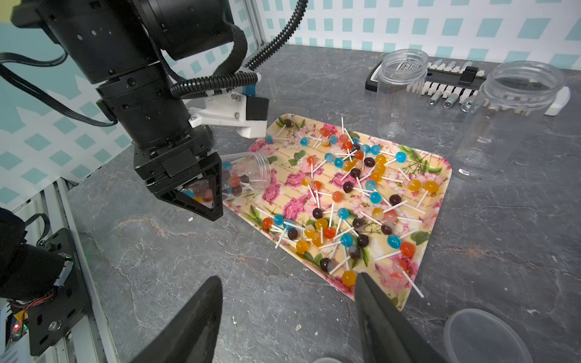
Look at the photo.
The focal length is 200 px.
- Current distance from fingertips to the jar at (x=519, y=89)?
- The jar at (x=519, y=89) is 0.269 m away.
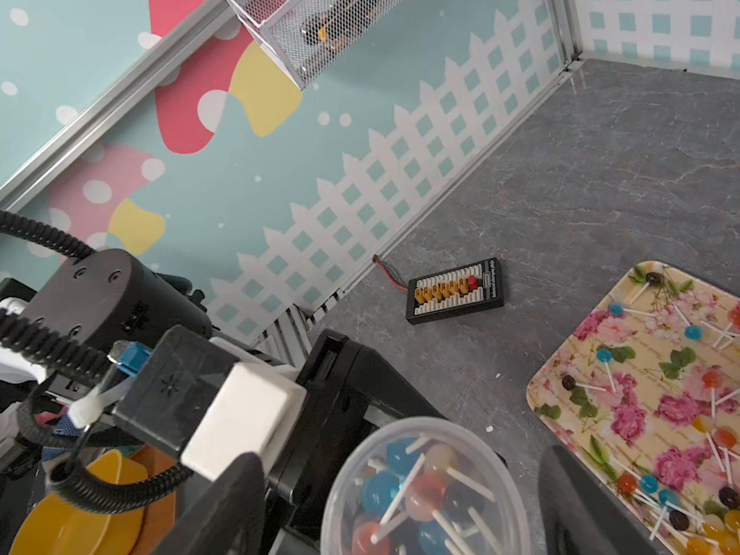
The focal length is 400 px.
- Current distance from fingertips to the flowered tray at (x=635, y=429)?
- The flowered tray at (x=635, y=429) is 0.382 m away.
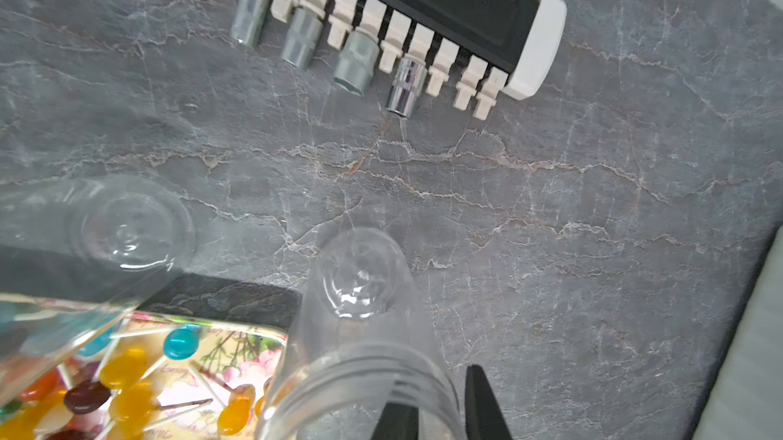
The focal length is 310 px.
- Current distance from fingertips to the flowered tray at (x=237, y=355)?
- The flowered tray at (x=237, y=355) is 0.132 m away.
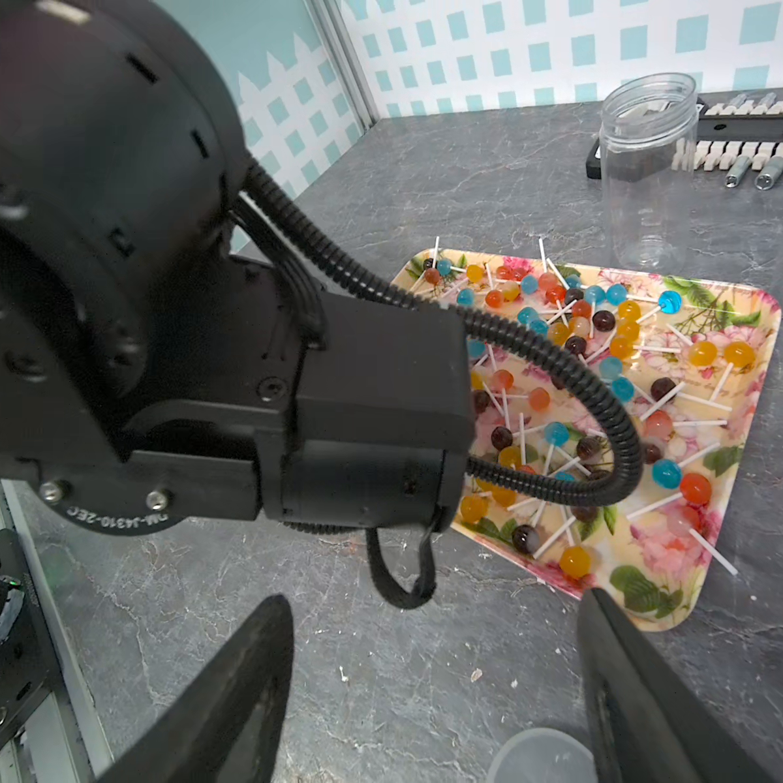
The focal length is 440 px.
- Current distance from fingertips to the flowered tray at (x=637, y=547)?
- The flowered tray at (x=637, y=547) is 0.170 m away.
